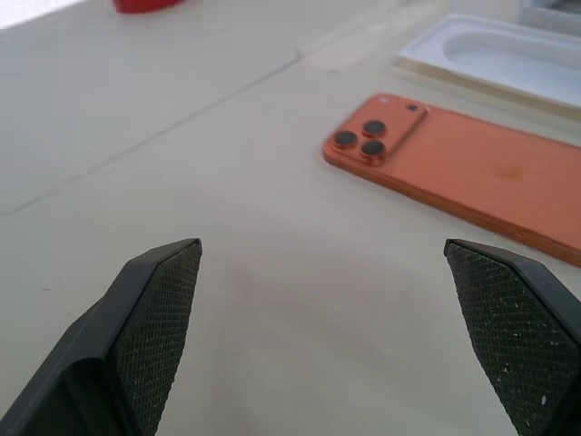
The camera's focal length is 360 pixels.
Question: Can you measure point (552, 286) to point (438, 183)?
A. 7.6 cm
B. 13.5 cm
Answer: B. 13.5 cm

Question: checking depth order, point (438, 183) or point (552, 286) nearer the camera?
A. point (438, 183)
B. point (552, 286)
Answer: B. point (552, 286)

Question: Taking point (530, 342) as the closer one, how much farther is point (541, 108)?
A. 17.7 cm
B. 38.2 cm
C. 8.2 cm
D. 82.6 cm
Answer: A. 17.7 cm

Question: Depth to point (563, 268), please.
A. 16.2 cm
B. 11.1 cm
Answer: A. 16.2 cm

